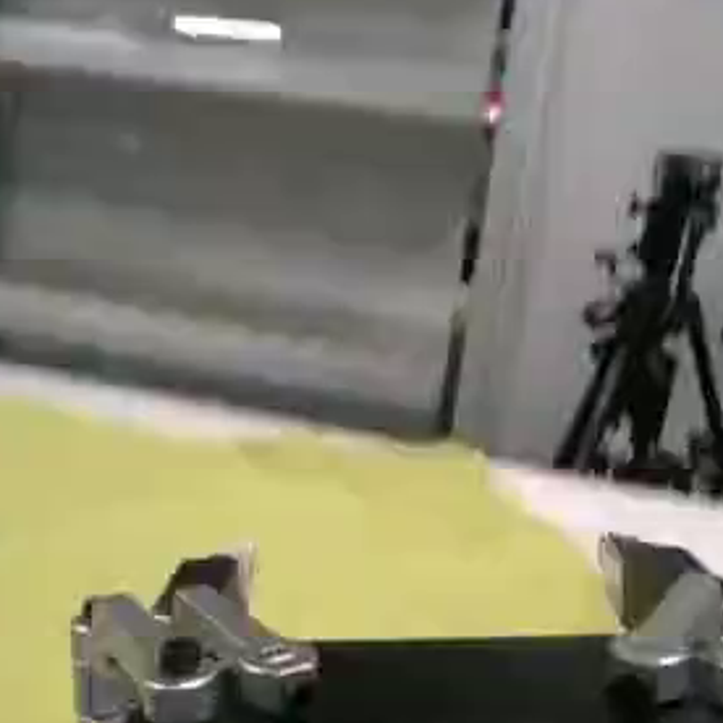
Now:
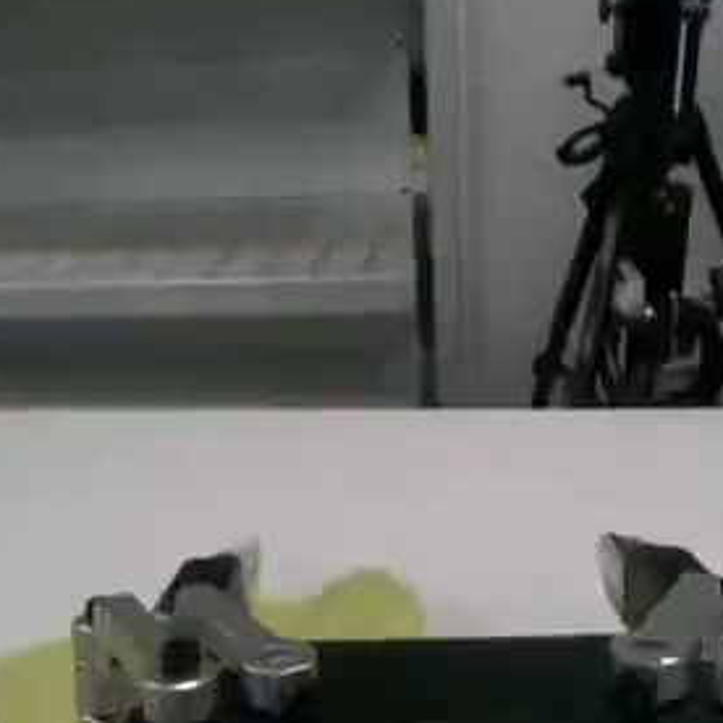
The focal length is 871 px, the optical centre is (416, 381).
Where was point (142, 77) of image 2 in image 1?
[257, 189]
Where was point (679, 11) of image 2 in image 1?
[685, 217]
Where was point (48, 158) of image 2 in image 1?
[163, 237]
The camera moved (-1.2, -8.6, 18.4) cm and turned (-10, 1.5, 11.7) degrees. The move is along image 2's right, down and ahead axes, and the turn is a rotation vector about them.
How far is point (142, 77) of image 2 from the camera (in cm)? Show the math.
Match in image 1: (257, 189)
Lens distortion: small
Corrected for the turn = (257, 189) rotated by (10, -1.5, -11.7) degrees = (170, 63)
Parallax in x = 170 - 142 = 28 px
Pixels from centre = 170 - 416 = -246 px
Depth = (focal length * move right - pixels from centre * move ahead) / parallax = (871 * (-1.2) - (-246) * 18.4) / 28 = (-1045.2 - (-4526.4)) / 28 = 3481.2 / 28 = 124.3 cm
